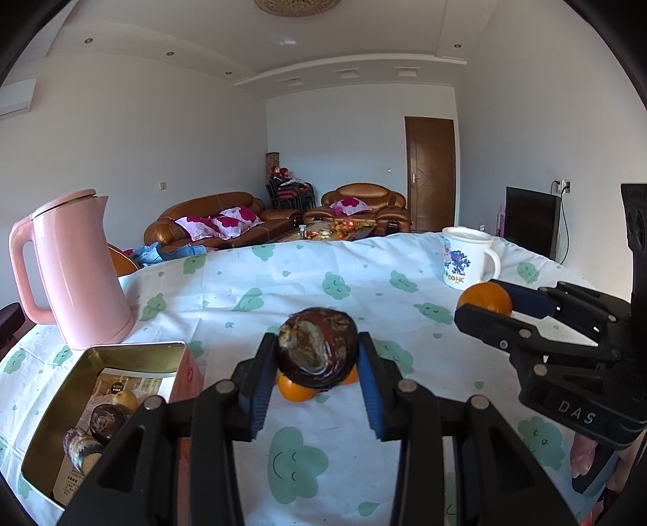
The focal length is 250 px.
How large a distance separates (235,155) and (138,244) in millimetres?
2188

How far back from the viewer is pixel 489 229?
249.0 centimetres

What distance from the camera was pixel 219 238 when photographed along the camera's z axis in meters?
2.266

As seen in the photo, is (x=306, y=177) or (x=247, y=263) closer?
(x=247, y=263)

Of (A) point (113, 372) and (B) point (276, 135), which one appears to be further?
(B) point (276, 135)

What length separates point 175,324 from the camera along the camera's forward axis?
0.322 metres

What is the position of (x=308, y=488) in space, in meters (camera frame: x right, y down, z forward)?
(-0.005, 0.144, 0.123)

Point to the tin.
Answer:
(53,421)

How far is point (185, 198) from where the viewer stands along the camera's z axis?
2.693 meters

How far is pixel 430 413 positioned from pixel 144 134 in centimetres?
313.6

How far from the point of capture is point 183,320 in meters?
0.335

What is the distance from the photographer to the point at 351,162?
13.005ft

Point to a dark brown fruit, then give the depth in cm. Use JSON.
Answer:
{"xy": [318, 350], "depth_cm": 10.1}

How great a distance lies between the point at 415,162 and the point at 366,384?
174.30 inches

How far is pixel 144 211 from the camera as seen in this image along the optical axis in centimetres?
214.2

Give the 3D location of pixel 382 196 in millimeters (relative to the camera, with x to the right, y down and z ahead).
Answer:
(1018, -1256, 3603)

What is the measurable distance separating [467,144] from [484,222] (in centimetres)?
137.6

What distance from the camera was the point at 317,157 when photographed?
13.445 feet
